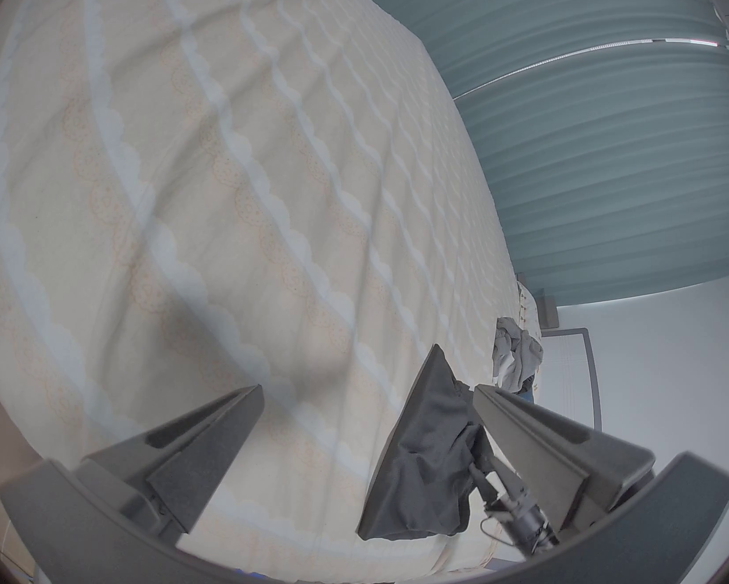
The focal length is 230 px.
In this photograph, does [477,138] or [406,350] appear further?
[477,138]

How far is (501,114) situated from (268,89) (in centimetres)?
152.4

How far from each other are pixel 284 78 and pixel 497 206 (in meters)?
1.606

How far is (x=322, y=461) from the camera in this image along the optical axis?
14.6cm

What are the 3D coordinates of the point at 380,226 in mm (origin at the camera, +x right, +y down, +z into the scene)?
(17, -69, 235)

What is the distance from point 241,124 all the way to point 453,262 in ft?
1.197

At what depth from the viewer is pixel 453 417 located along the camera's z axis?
0.931 feet

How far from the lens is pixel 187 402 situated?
92mm

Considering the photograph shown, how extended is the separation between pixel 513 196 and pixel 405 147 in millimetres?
1388

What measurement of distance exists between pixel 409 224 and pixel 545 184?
147.8 centimetres

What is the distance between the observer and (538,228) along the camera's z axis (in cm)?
129.5

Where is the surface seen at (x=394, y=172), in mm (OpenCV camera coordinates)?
(39, -154, 272)

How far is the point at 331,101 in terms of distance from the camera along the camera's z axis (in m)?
0.194

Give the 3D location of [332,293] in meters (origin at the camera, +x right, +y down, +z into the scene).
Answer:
(-0.025, 0.001, 0.176)

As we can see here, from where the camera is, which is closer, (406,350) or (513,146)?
(406,350)

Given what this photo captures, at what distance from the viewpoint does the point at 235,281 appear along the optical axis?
120 millimetres

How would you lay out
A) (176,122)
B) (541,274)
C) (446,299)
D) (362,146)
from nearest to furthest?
1. (176,122)
2. (362,146)
3. (446,299)
4. (541,274)

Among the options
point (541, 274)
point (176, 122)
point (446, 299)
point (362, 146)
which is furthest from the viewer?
point (541, 274)

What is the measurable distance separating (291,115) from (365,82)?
7.43 inches

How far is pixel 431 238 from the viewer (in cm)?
32.9

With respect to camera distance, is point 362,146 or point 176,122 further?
point 362,146

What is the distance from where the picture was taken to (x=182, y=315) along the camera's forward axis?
97mm

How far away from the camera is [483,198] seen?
793 mm
